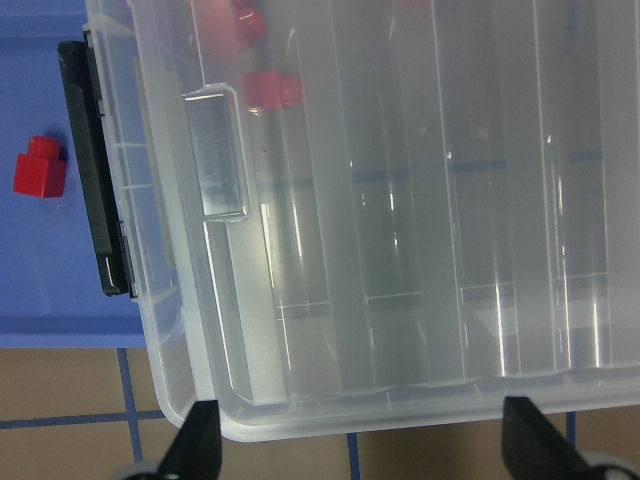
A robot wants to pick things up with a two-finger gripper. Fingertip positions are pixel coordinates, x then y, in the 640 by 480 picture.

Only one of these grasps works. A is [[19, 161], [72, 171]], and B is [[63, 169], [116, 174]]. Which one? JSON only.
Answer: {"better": "A", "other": "finger_hits_object"}

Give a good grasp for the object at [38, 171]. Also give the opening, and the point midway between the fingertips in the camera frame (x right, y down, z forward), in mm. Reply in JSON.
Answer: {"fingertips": [[18, 195], [74, 144]], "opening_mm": 78, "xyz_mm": [-274, -71, 460]}

